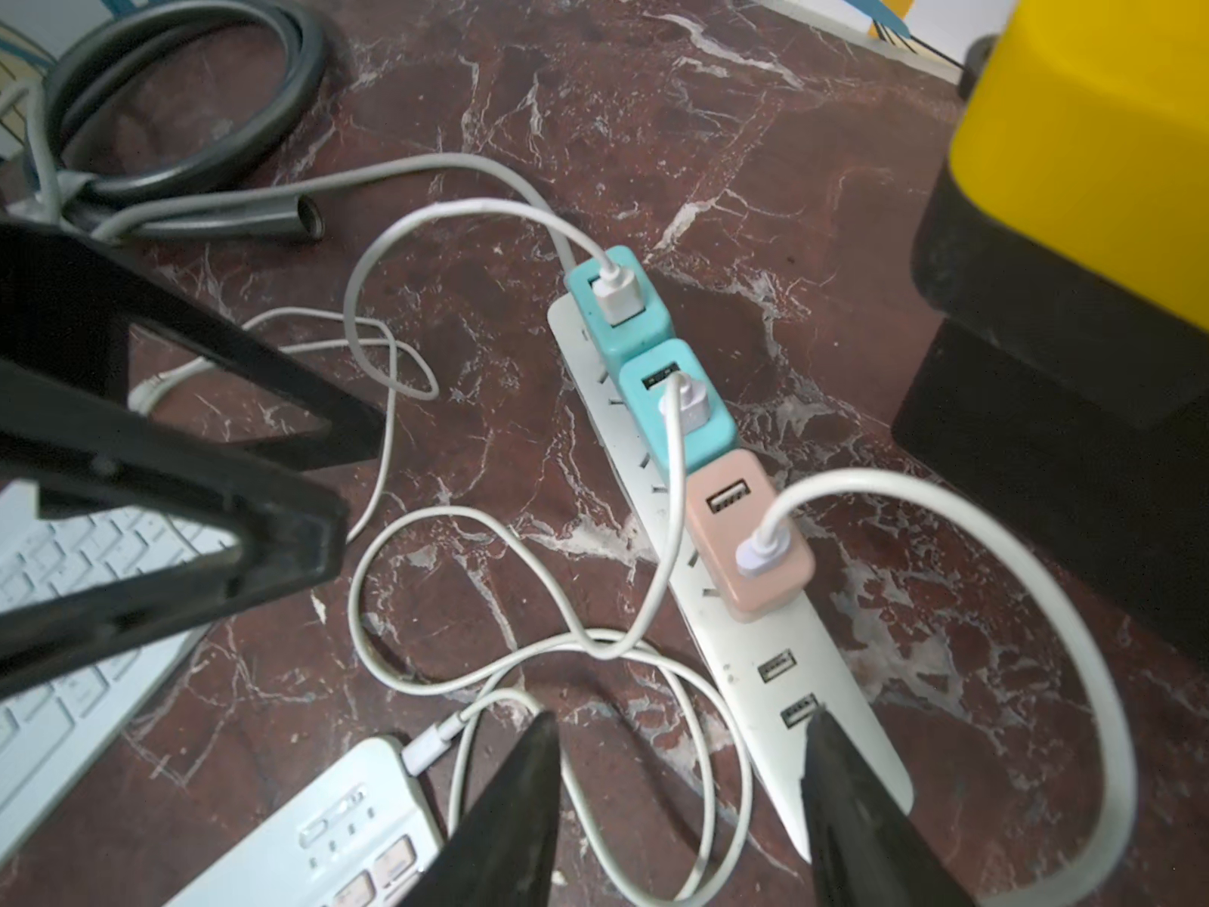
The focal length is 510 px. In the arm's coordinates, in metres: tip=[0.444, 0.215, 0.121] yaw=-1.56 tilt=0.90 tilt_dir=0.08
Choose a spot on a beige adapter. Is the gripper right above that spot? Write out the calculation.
Beige adapter: pixel (728, 489)
Spot straight below the gripper: (705, 718)
Offset right in the picture ≈ 0.011 m
Offset up in the picture ≈ 0.058 m
Picture right, in the arm's axes = (cos(yaw), sin(yaw)) = (cos(-1.56), sin(-1.56)) = (0.011, -1.000)
Picture up, in the arm's axes = (-sin(yaw), cos(yaw)) = (1.000, 0.011)
Move = offset right × picture right + offset up × picture up = 0.011 × (0.011, -1.000) + 0.058 × (1.000, 0.011) = (0.058, -0.010) m
Goal = tip + move = (0.444, 0.215) + (0.058, -0.010) = (0.502, 0.205) m
Length of the move = √(0.058² + (-0.010)²) = 0.059 m
Lined up (within 0.02 m)? 0.059 ≥ 0.02, so no
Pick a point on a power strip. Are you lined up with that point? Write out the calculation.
Power strip: pixel (774, 663)
Spot straight below the gripper: (705, 718)
Offset right in the picture ≈ 0.025 m
Offset up in the picture ≈ 0.017 m
Picture right, in the arm's axes = (cos(yaw), sin(yaw)) = (cos(-1.56), sin(-1.56)) = (0.011, -1.000)
Picture up, in the arm's axes = (-sin(yaw), cos(yaw)) = (1.000, 0.011)
Move = offset right × picture right + offset up × picture up = 0.025 × (0.011, -1.000) + 0.017 × (1.000, 0.011) = (0.017, -0.025) m
Goal = tip + move = (0.444, 0.215) + (0.017, -0.025) = (0.461, 0.190) m
Length of the move = √(0.017² + (-0.025)²) = 0.030 m
Lined up (within 0.02 m)? 0.030 ≥ 0.02, so no
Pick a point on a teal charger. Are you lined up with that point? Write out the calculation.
Teal charger: pixel (648, 369)
Spot straight below the gripper: (705, 718)
Offset right in the picture ≈ -0.013 m
Offset up in the picture ≈ 0.096 m
Picture right, in the arm's axes = (cos(yaw), sin(yaw)) = (cos(-1.56), sin(-1.56)) = (0.011, -1.000)
Picture up, in the arm's axes = (-sin(yaw), cos(yaw)) = (1.000, 0.011)
Move = offset right × picture right + offset up × picture up = -0.013 × (0.011, -1.000) + 0.096 × (1.000, 0.011) = (0.096, 0.014) m
Goal = tip + move = (0.444, 0.215) + (0.096, 0.014) = (0.540, 0.229) m
Length of the move = √(0.096² + 0.014²) = 0.097 m
Lined up (within 0.02 m)? 0.097 ≥ 0.02, so no
